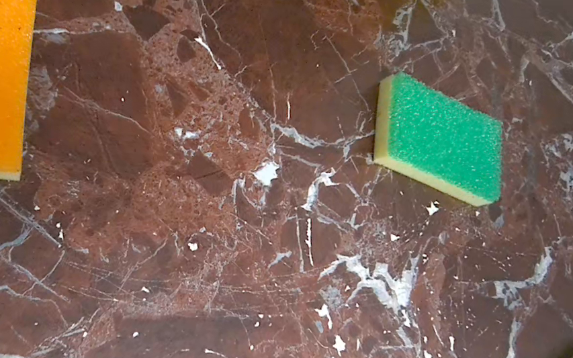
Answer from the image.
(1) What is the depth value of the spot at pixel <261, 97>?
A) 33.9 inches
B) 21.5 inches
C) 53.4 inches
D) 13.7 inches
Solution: D
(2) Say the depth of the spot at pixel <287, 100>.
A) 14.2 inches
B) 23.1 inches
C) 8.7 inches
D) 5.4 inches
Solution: A
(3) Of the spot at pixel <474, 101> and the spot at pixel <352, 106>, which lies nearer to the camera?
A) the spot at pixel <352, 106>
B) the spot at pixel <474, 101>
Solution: A
